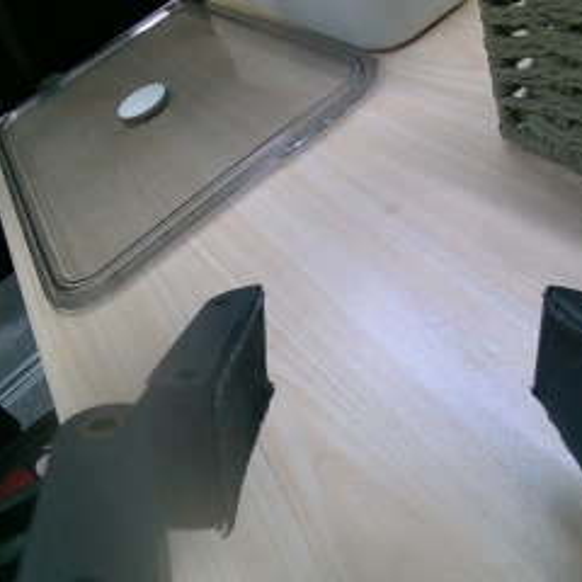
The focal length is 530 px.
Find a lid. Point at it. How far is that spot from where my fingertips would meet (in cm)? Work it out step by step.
Where the fingertips would meet: at (397, 320), depth ≈ 11.2 cm
Lid: at (207, 93), depth ≈ 33.1 cm
Ahead = object depth − fingertip depth = 33.1 − 11.2 = 21.9 cm
Right of the fingertips ≈ -10.2 cm
Down from the fingertips ≈ -13.0 cm
Straight-line distance = √(ahead² + right² + down²) = √(21.9² + (-10.2)² + (-13.0)²) = 27.4 cm
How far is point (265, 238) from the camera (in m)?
0.23
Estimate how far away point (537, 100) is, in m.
0.18
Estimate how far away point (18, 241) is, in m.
0.30
